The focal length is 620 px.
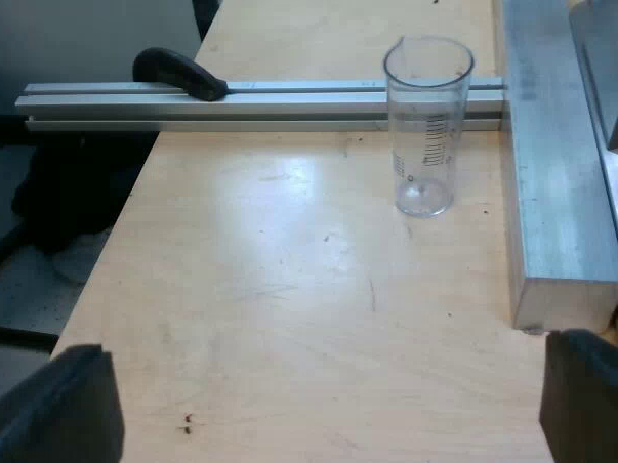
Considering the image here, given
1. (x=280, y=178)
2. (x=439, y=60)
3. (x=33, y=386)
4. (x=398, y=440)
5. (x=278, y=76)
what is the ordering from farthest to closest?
1. (x=278, y=76)
2. (x=280, y=178)
3. (x=439, y=60)
4. (x=398, y=440)
5. (x=33, y=386)

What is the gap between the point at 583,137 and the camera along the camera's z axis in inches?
15.90

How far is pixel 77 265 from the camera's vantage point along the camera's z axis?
142.5 cm

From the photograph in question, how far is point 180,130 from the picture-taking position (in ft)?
1.772

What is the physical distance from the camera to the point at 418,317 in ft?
1.271

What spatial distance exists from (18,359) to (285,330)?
1019 millimetres

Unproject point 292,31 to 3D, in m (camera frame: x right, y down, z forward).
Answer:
(-0.016, -0.202, 0.633)

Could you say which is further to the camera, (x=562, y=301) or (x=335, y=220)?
(x=335, y=220)

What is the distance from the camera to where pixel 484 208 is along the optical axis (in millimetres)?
442

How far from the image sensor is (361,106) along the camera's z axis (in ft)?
1.631

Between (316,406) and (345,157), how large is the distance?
0.703ft

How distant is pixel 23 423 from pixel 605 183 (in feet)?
1.218

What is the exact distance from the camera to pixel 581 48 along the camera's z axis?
47.5 centimetres

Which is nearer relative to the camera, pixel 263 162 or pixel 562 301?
pixel 562 301

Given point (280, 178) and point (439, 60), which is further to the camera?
point (280, 178)

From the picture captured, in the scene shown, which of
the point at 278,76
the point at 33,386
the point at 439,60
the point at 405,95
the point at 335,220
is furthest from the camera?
the point at 278,76

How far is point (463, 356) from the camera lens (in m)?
0.365

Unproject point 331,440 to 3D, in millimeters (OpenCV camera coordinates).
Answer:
(12, 115, 340)

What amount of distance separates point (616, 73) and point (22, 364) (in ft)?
3.851

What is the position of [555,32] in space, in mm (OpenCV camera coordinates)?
(192, -155, 488)

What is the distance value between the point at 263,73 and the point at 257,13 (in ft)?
0.364

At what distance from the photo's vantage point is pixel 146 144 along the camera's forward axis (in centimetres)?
55.4

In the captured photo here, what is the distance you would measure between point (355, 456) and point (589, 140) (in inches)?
9.72
